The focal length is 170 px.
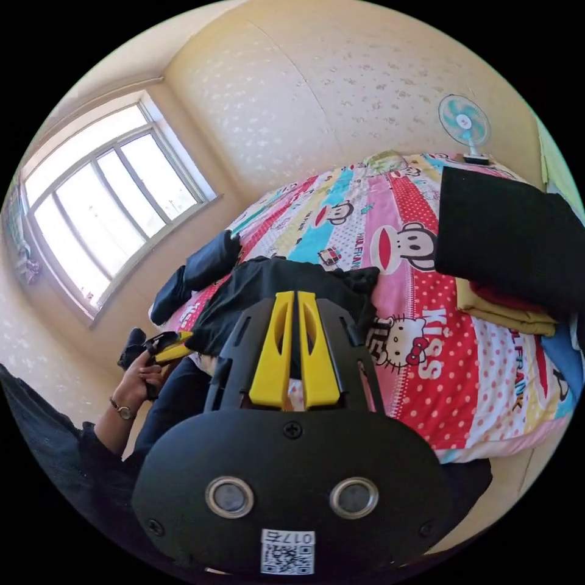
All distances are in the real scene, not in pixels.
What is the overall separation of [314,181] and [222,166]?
1.687 meters

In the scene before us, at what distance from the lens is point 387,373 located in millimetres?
265

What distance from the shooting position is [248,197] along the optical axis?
2.480m

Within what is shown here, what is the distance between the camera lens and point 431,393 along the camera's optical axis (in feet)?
0.671

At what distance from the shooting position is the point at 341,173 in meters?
1.441

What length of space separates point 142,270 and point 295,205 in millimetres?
1891

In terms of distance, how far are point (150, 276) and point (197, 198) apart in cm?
141.6

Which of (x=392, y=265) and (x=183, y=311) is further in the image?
(x=183, y=311)

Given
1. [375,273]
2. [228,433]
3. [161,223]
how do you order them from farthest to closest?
1. [161,223]
2. [375,273]
3. [228,433]

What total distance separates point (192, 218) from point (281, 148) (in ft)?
4.941

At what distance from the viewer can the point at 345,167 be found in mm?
1532

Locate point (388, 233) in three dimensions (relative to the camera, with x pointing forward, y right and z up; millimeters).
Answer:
(536, 338, 235)

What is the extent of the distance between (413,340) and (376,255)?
0.314 metres

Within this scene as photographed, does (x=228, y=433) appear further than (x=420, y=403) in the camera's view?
No

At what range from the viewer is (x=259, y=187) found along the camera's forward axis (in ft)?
7.419

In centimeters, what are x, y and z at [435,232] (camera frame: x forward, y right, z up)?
(43.0, 47.1, 22.2)

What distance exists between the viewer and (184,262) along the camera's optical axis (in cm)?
194.6

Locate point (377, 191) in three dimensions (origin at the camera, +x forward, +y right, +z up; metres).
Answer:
(0.837, 0.499, 0.642)

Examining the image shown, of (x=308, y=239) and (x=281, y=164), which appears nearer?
(x=308, y=239)

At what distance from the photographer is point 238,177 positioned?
7.284 feet

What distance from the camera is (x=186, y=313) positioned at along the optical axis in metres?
0.794

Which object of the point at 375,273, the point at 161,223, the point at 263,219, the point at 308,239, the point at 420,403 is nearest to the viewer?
the point at 420,403

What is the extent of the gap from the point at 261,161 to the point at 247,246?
180.9cm
